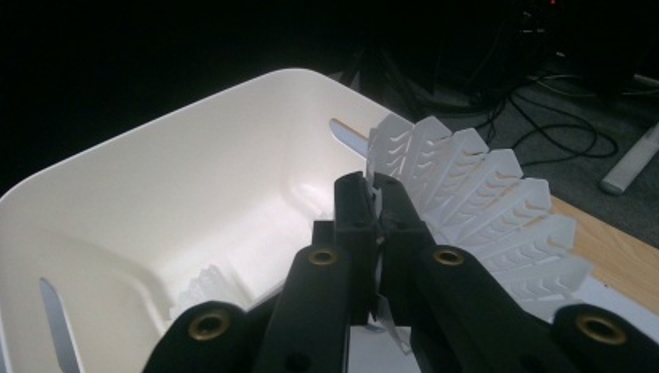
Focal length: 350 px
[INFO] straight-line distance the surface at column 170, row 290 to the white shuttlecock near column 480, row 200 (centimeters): 29
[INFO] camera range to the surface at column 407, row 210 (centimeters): 9
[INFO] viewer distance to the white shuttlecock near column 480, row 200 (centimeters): 17
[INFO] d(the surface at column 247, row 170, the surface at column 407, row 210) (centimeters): 29
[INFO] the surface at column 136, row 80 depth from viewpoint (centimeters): 103
